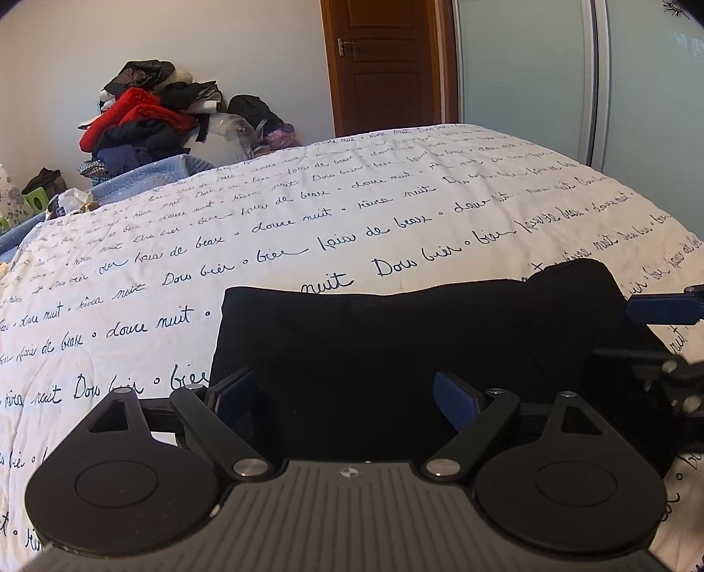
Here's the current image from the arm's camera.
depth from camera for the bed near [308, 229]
35 centimetres or so.
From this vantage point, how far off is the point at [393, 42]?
The depth is 192 centimetres.
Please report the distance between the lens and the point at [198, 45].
160 centimetres.
